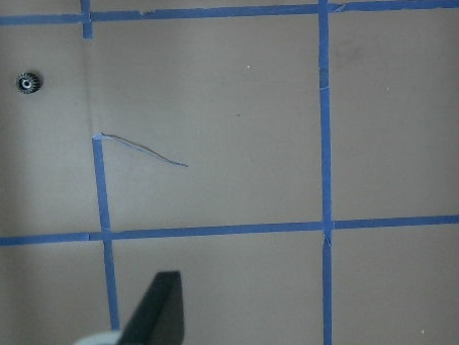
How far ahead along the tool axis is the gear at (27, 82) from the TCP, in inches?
13.3
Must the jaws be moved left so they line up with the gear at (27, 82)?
yes
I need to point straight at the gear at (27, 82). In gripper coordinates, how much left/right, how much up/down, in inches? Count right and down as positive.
(-11.2, -2.0)
